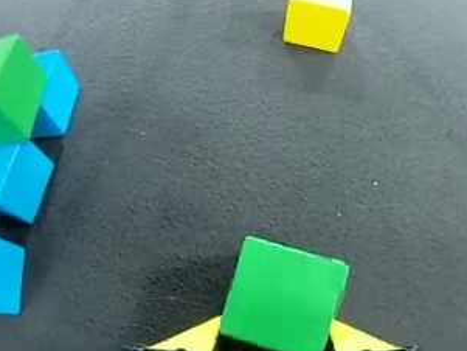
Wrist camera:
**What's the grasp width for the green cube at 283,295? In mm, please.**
around 31mm

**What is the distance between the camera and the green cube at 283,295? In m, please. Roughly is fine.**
around 0.09m

